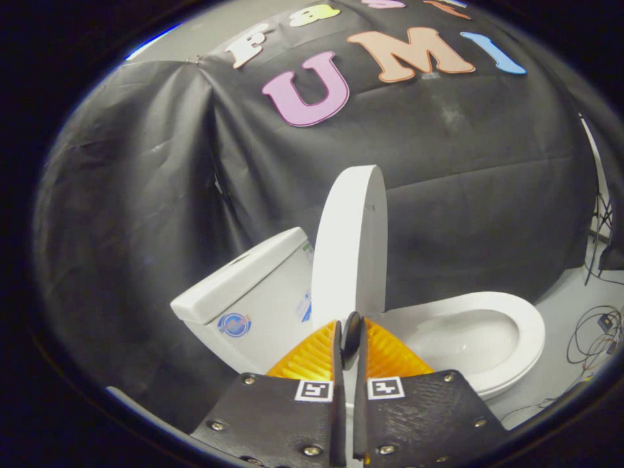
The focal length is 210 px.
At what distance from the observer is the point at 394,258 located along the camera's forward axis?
26.81 inches

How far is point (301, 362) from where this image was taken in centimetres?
8.9

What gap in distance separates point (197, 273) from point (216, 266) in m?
0.069

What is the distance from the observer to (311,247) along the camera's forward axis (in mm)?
519

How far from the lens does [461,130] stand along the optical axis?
44.4 cm

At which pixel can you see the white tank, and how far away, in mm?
(253,292), 310 mm

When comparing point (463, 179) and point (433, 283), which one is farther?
point (433, 283)

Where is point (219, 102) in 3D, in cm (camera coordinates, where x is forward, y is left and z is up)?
(70.4, 44.9, 66.4)

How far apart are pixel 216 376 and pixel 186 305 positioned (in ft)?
1.436

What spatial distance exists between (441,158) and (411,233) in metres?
0.293

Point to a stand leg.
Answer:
(597, 240)

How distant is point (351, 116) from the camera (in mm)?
586

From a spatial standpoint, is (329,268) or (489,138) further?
(489,138)

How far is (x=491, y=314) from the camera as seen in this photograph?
301 mm

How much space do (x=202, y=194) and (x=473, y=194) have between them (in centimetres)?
84.6

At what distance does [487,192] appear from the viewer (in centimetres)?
46.4

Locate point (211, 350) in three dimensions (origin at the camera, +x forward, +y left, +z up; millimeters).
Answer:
(281, 183, -217)

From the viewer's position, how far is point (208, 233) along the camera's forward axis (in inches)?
23.79

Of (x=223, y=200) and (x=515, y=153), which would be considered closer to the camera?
(x=515, y=153)

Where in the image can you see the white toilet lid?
(347, 240)
